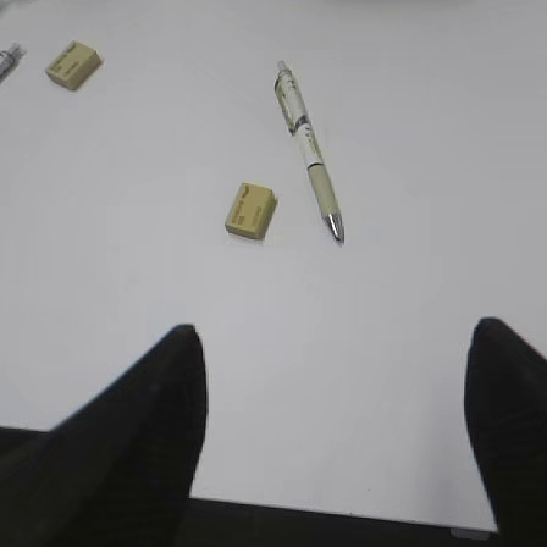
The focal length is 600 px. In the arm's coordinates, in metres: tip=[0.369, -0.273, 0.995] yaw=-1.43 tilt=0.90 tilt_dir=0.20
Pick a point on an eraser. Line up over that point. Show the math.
Eraser: at (253, 206)
Spot straight below the gripper: (358, 478)
Gap right in the image ≈ -0.061 m
Gap up in the image ≈ 0.156 m
Image right, in the arm's axes = (cos(yaw), sin(yaw)) = (cos(-1.43), sin(-1.43)) = (0.140, -0.990)
Image up, in the arm's axes = (-sin(yaw), cos(yaw)) = (0.990, 0.140)
Move = gap right × image right + gap up × image up = -0.061 × (0.140, -0.990) + 0.156 × (0.990, 0.140) = (0.146, 0.082) m
Target = tip + move = (0.369, -0.273) + (0.146, 0.082) = (0.515, -0.191) m
Length of the move = √(0.146² + 0.082²) = 0.167 m
Already lined up (within 0.02 m)? 0.167 ≥ 0.02, so no
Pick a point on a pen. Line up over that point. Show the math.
Pen: at (288, 94)
Spot straight below the gripper: (358, 478)
Gap right in the image ≈ -0.041 m
Gap up in the image ≈ 0.245 m
Image right, in the arm's axes = (cos(yaw), sin(yaw)) = (cos(-1.43), sin(-1.43)) = (0.140, -0.990)
Image up, in the arm's axes = (-sin(yaw), cos(yaw)) = (0.990, 0.140)
Move = gap right × image right + gap up × image up = -0.041 × (0.140, -0.990) + 0.245 × (0.990, 0.140) = (0.237, 0.075) m
Target = tip + move = (0.369, -0.273) + (0.237, 0.075) = (0.606, -0.198) m
Length of the move = √(0.237² + 0.075²) = 0.249 m
Already lined up (within 0.02 m)? 0.249 ≥ 0.02, so no
